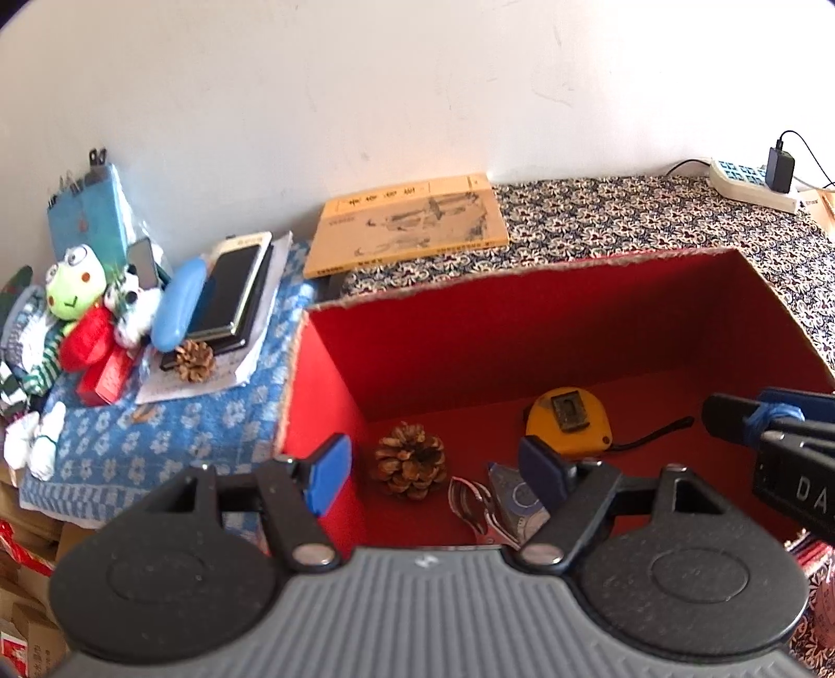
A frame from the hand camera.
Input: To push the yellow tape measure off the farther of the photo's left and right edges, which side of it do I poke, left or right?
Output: Right
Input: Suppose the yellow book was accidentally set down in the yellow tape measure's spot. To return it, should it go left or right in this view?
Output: Left
